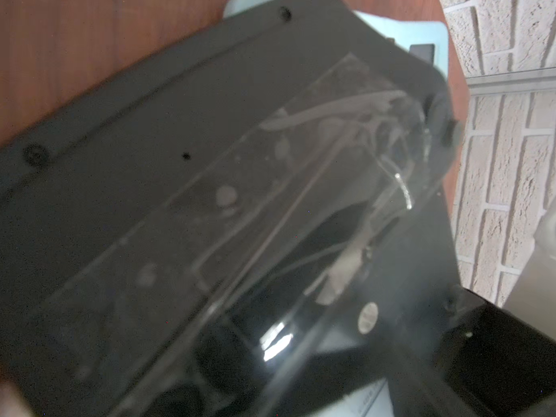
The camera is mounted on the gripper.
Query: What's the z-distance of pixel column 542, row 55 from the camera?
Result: About 0.442 meters.
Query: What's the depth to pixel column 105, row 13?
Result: About 0.072 meters from the camera.
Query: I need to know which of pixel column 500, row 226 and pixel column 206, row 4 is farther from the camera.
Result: It's pixel column 500, row 226.
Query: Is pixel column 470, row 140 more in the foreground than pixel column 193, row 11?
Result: no
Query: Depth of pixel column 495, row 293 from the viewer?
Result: Its depth is about 0.567 meters.
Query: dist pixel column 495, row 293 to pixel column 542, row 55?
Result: About 0.435 meters, straight-line.
